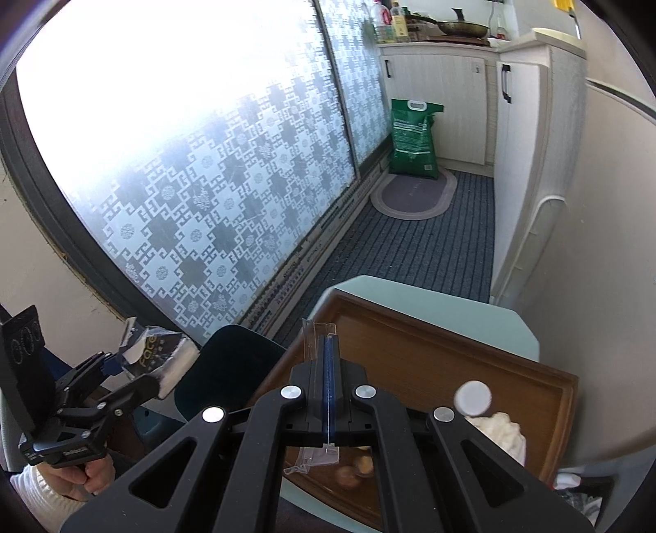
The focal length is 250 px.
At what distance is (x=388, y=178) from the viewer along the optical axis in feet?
4.01

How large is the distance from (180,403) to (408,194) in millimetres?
1173

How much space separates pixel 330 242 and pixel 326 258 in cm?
6.0

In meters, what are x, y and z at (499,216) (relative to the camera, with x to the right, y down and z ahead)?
(0.617, -0.216, 0.729)

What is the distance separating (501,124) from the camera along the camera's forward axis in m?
0.72

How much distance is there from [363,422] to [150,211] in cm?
48.8

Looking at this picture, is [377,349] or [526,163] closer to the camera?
[377,349]

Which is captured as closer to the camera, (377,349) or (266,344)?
(377,349)

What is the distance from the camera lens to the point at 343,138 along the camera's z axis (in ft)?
2.86

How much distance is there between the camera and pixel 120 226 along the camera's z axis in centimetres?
32.9

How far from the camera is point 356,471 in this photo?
15.3 cm

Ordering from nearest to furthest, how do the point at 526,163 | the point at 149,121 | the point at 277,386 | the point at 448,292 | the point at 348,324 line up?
1. the point at 277,386
2. the point at 348,324
3. the point at 149,121
4. the point at 526,163
5. the point at 448,292

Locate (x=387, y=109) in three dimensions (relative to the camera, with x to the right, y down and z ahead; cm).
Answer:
(35.6, -98.9, 122.4)

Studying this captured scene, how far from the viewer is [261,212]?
635mm

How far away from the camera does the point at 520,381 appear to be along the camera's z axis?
0.534ft

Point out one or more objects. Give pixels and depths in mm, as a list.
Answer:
- brown tray (431, 352): 208 mm
- white cap (473, 397): 163 mm

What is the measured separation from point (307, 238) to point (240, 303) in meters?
0.32

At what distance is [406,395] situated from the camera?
0.618ft
